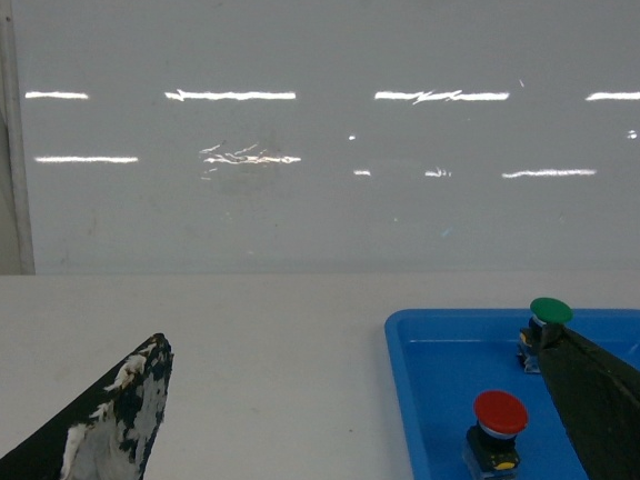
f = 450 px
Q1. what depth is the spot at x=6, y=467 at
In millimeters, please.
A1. Roughly 63 millimeters

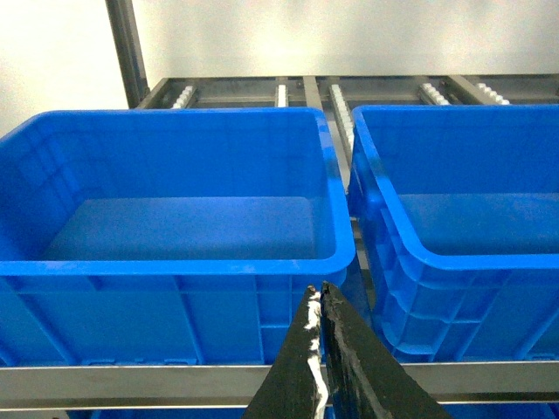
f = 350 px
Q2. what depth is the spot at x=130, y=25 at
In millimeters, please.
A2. Roughly 874 millimeters

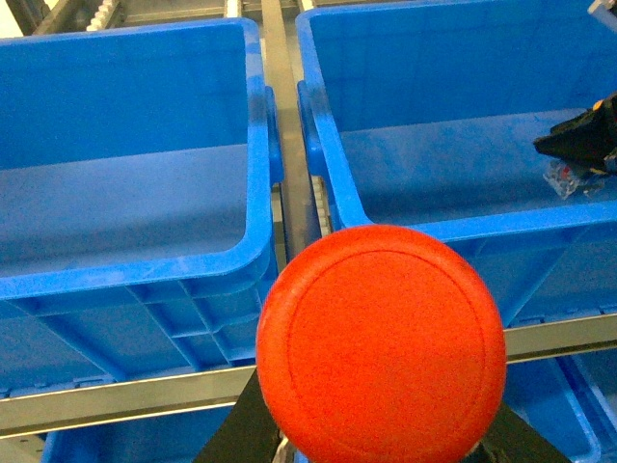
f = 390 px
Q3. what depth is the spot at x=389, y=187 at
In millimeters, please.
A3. Roughly 473 millimeters

